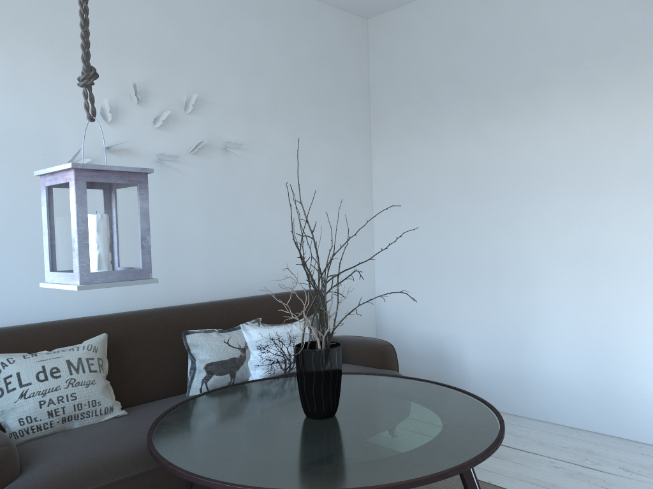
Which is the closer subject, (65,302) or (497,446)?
(497,446)

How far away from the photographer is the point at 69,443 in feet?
6.79

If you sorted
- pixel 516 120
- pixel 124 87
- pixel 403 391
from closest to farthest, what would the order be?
pixel 403 391 < pixel 124 87 < pixel 516 120

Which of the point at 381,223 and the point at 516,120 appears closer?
the point at 516,120

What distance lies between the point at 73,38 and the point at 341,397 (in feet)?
6.99

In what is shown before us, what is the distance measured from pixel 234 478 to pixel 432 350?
8.56 feet

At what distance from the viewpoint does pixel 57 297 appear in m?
2.70

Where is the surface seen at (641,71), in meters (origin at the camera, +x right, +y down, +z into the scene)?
(1.67, -0.97, 2.99)

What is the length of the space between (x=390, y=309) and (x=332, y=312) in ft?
1.64

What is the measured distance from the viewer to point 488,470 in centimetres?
278

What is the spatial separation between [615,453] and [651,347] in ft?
1.93

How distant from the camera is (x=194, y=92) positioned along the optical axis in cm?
323

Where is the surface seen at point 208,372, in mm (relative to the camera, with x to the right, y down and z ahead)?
(-570, 569, 2725)

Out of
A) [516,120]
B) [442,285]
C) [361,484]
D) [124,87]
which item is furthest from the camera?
[442,285]

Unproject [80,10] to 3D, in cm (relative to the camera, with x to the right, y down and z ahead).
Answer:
(-66, -66, 152)

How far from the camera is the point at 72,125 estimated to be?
2.74 m

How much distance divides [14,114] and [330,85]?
2.12 metres

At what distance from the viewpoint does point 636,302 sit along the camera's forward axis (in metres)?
3.07

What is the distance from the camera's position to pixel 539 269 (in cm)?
344

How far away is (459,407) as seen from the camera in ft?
7.19

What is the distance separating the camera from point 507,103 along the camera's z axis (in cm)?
353

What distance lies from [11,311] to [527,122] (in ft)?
9.82

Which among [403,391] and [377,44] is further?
[377,44]
